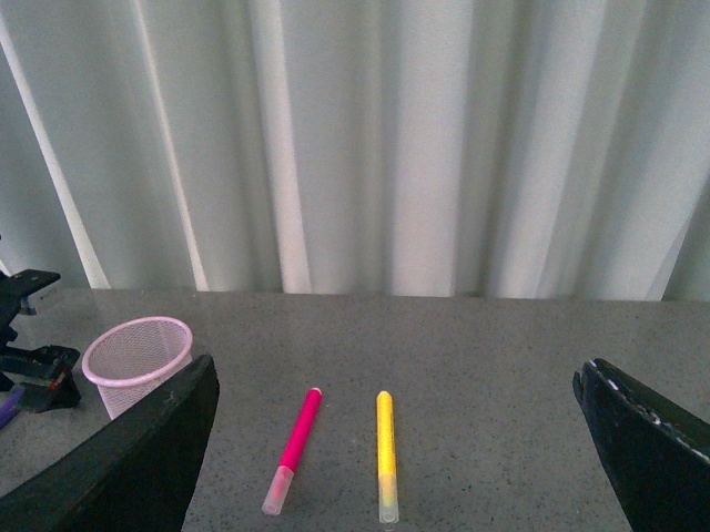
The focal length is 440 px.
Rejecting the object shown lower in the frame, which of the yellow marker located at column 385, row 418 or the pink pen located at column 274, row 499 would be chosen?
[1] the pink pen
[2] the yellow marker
2
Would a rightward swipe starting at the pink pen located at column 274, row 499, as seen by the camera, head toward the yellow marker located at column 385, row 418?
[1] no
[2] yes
2
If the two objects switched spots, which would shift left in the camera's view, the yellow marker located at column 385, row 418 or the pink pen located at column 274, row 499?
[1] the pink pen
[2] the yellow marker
2
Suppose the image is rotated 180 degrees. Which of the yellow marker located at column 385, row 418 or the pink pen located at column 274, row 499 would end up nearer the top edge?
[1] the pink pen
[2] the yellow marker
1
